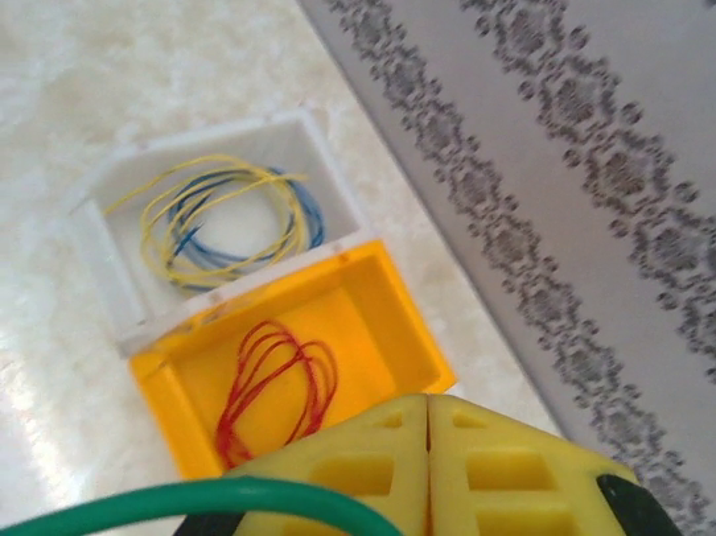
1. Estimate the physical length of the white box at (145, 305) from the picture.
It's 17.8 centimetres long.
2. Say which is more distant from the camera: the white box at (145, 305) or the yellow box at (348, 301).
That would be the yellow box.
